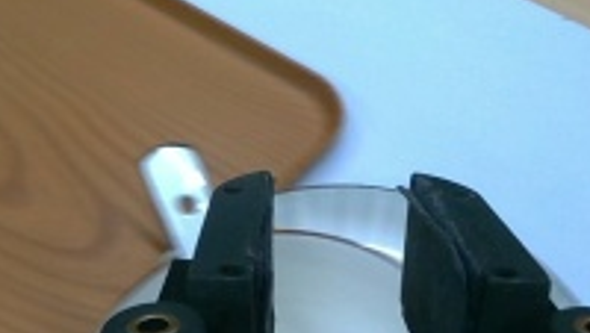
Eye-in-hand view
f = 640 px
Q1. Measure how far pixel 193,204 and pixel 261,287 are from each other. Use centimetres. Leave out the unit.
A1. 11.5

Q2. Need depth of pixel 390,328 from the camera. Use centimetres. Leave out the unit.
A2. 21.1

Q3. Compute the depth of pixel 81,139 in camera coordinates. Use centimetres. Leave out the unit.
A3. 31.2

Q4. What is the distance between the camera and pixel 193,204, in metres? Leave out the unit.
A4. 0.191

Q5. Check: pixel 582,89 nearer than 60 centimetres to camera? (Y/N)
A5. Y.

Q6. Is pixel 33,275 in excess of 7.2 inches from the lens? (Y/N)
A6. Y.

